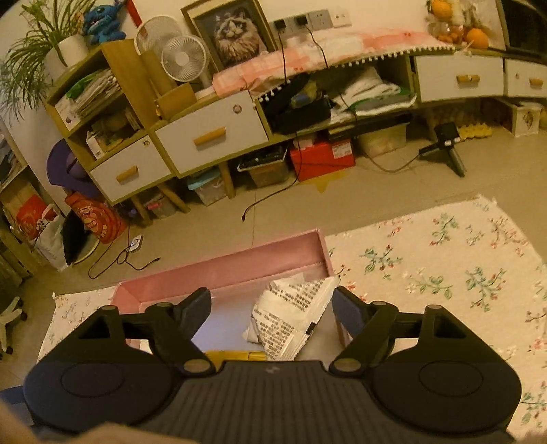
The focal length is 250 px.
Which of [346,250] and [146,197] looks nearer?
[346,250]

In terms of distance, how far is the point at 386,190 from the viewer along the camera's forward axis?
0.78 metres

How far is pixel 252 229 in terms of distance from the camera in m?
0.88

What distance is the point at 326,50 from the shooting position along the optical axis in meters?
0.66

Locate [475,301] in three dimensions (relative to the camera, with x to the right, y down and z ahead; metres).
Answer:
(0.181, 0.061, 0.166)

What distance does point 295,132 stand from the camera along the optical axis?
0.83 metres

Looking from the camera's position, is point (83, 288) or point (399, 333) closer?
point (399, 333)

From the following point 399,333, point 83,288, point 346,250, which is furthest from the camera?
point 83,288

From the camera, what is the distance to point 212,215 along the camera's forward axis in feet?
3.37

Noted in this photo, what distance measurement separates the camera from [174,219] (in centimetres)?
110.9

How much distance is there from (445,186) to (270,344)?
815 millimetres

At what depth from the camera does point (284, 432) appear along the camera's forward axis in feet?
0.12

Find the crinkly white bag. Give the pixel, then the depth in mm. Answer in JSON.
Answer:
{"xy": [291, 317], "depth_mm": 170}

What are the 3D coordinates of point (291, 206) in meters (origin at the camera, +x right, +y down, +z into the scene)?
(0.069, -0.093, 0.896)

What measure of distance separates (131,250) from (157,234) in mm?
152

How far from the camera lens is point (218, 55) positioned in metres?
0.84

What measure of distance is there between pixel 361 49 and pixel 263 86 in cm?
35.5

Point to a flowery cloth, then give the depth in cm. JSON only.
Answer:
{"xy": [444, 266], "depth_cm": 20.3}

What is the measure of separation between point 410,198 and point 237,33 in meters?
0.90
